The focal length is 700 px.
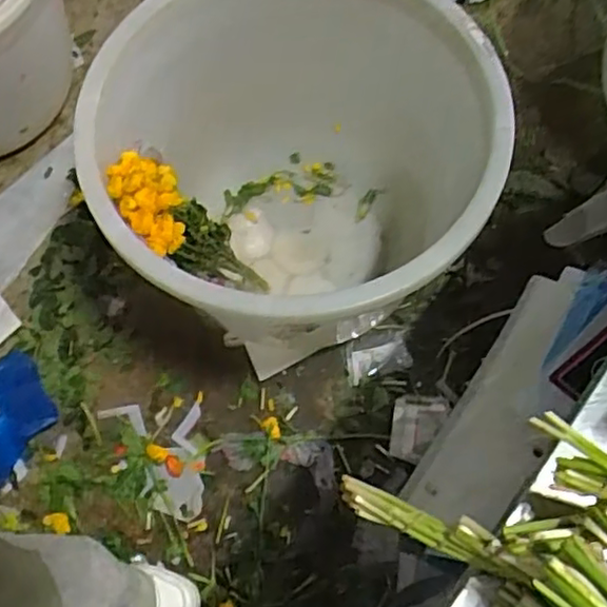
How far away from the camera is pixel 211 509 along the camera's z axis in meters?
1.192

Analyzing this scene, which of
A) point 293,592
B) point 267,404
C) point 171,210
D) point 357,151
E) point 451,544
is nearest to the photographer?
point 451,544

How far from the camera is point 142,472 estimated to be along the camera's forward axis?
121.0 centimetres

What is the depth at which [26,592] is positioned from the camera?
662 millimetres

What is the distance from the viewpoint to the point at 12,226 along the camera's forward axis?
136.0cm

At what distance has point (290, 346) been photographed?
3.927 feet

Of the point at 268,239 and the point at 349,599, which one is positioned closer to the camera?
the point at 349,599

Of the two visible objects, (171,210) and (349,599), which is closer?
(171,210)

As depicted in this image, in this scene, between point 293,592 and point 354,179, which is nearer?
point 293,592

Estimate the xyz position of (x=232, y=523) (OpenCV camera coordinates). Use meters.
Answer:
(-0.119, 0.368, 1.177)

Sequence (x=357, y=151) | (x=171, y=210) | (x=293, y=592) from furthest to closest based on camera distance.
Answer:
(x=357, y=151), (x=293, y=592), (x=171, y=210)

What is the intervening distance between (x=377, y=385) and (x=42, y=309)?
64.2 centimetres

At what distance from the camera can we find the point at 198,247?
1.030 meters

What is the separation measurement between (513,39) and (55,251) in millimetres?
1142

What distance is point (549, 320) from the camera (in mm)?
941

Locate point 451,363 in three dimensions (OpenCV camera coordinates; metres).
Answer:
(0.259, 0.104, 1.241)

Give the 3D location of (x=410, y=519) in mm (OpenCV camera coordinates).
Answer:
(66, 133, 437)

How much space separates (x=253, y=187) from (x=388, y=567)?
749mm

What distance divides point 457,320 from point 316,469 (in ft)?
1.251

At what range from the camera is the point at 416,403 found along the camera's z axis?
4.059 ft

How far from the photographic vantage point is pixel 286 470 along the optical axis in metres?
1.208

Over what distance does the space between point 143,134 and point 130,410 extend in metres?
0.503

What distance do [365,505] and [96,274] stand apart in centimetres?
101.1
